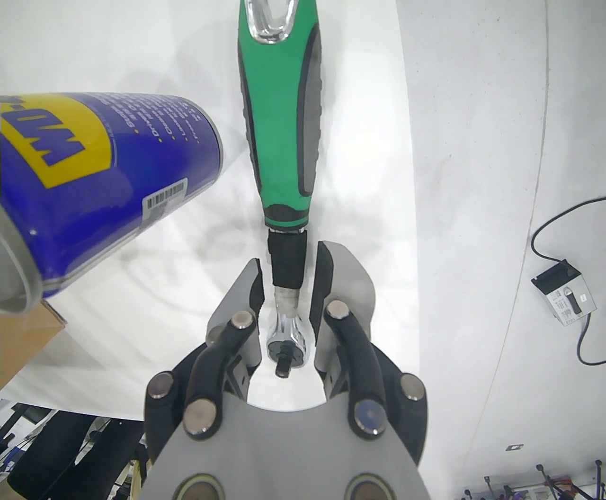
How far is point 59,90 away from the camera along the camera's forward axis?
4.05 inches

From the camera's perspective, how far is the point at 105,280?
0.597 feet

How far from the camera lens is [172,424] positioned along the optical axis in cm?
6.2

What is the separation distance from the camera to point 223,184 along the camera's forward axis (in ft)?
0.397

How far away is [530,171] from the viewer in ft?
1.877

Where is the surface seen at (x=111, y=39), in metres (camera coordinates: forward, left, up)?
(0.088, 0.077, 0.095)

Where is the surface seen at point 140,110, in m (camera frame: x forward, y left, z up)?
(0.067, 0.046, 0.045)

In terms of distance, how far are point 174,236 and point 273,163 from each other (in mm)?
98

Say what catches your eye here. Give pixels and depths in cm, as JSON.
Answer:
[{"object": "green-handled ratchet", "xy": [281, 117], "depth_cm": 6.8}]

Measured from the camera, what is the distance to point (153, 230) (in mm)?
146

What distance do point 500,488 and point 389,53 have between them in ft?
8.722

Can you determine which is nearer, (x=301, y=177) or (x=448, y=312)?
(x=301, y=177)

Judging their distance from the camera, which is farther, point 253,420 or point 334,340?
point 334,340

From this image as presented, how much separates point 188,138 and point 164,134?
0.012 meters

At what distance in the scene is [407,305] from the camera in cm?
14.9

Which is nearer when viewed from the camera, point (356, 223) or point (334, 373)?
point (334, 373)

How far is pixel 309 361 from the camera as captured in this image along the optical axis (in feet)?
0.670

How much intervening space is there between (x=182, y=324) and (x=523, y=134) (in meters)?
0.871
